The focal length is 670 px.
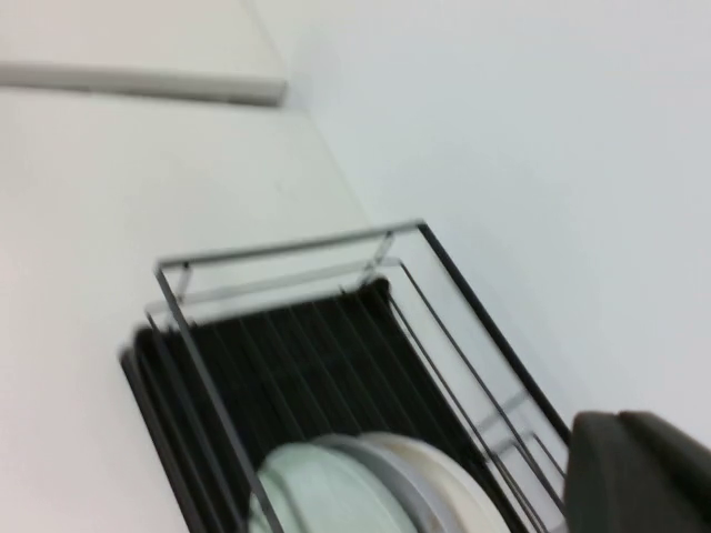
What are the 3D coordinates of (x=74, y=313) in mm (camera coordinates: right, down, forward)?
(-237, 28, 578)

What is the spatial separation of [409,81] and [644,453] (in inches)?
26.19

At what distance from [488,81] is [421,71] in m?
0.090

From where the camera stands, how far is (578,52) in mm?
562

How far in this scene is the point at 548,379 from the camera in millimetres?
658

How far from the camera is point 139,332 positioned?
0.558 metres

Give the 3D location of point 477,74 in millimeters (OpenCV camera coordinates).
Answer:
(118, -197, 647)

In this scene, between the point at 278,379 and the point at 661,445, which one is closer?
the point at 661,445

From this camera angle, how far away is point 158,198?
0.680 m

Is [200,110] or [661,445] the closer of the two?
[661,445]

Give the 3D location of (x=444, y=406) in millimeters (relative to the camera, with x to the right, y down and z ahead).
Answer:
(90, 124, 663)

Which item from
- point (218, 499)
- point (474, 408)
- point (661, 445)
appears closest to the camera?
point (661, 445)

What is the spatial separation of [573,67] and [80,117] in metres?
0.479

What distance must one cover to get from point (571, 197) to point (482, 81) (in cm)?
14.3

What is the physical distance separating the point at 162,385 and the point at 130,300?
9.8 centimetres

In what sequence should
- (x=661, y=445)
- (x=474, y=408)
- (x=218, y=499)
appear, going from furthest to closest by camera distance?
1. (x=474, y=408)
2. (x=218, y=499)
3. (x=661, y=445)

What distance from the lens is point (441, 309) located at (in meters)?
0.741

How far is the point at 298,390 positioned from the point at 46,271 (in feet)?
0.793

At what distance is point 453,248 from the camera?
28.31 inches

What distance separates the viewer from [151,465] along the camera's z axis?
534 mm

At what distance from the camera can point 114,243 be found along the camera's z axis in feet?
2.070

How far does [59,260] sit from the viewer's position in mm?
599
